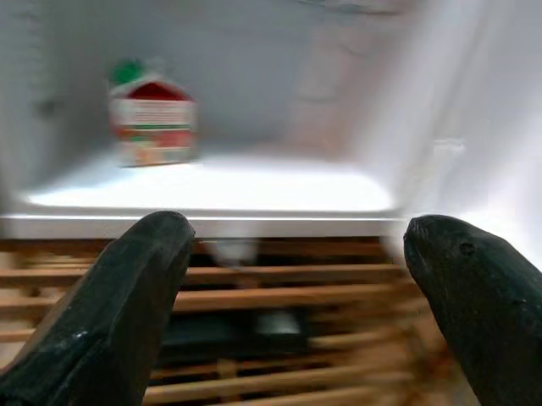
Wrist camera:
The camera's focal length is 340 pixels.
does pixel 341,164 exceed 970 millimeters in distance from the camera No.
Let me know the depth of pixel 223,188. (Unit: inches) About 14.0 inches.
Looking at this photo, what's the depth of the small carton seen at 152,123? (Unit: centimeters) About 33.7 centimeters.
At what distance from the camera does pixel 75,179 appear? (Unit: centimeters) About 31.8 centimeters.
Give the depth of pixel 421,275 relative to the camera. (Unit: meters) About 0.092 meters.
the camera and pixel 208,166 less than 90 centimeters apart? Yes.
